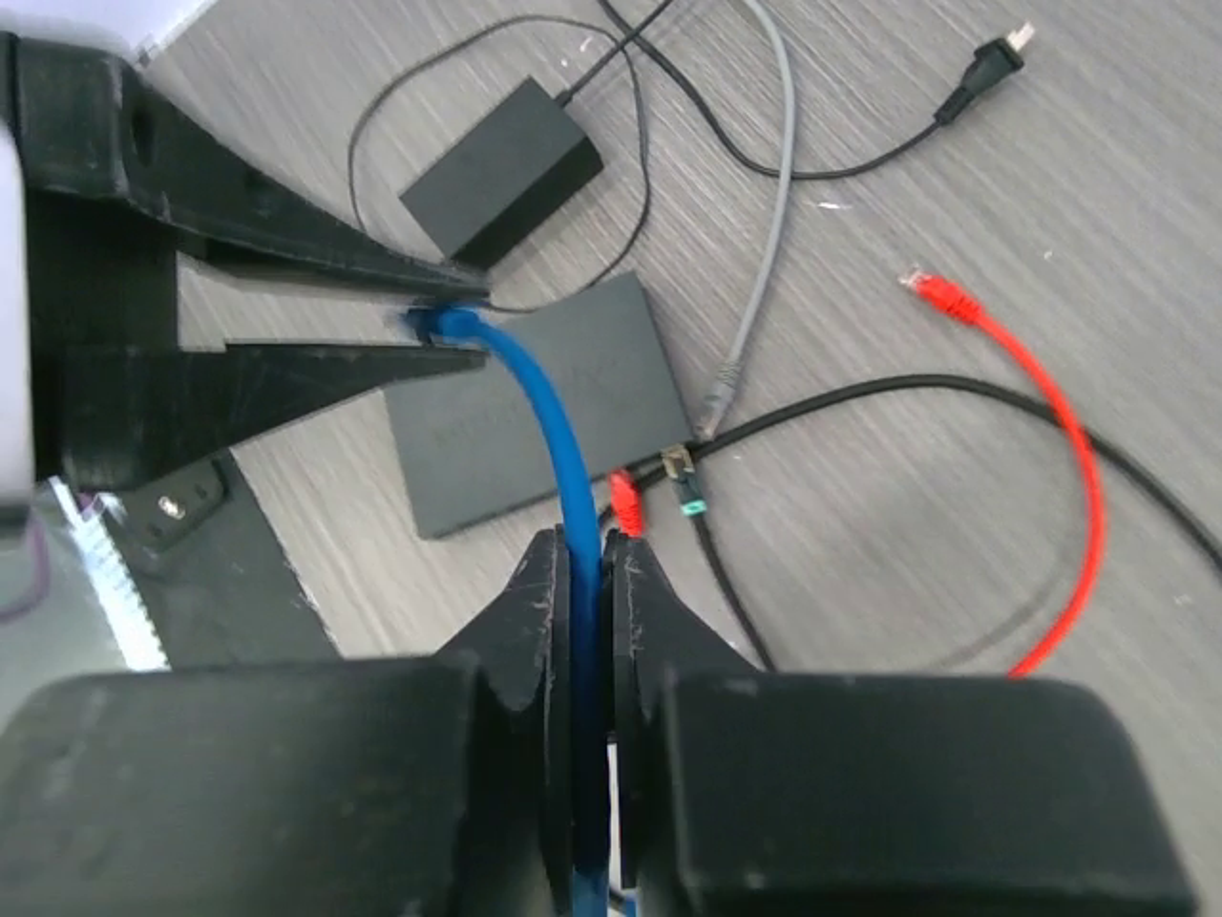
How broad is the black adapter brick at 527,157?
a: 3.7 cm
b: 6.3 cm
b: 6.3 cm

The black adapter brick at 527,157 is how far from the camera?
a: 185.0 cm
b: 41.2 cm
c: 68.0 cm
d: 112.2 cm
b: 41.2 cm

